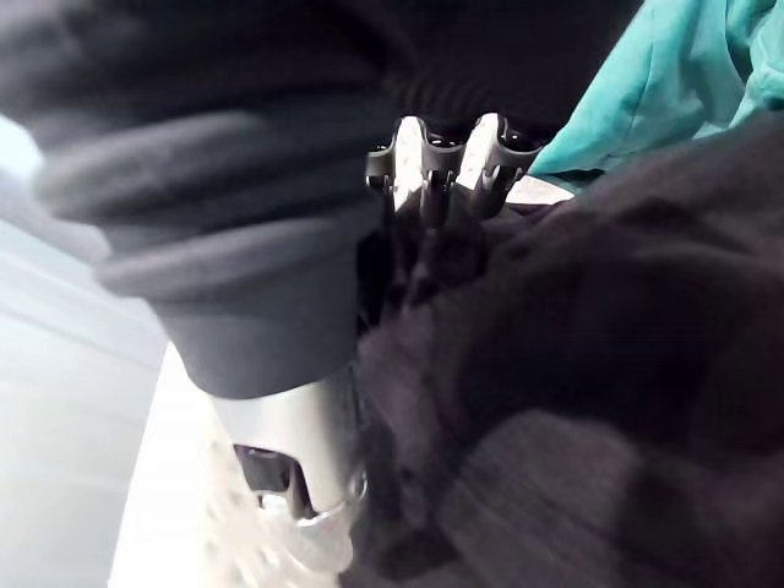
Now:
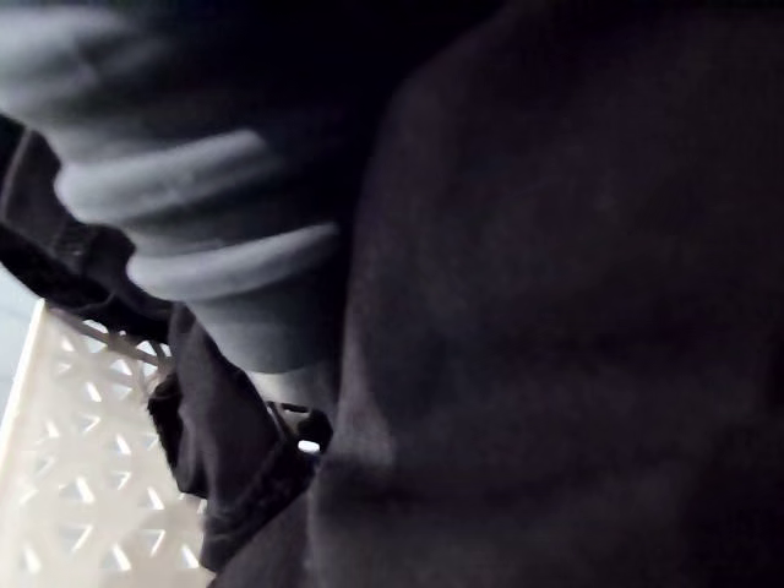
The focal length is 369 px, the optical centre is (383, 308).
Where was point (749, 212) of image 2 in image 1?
on the gripper
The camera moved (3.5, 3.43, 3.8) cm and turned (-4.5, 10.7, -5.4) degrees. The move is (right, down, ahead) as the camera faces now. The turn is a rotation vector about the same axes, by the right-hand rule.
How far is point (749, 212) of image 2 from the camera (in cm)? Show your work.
Match in image 1: it moves with the camera, so can't triangulate
Depth by eye ≈ 3.2 cm
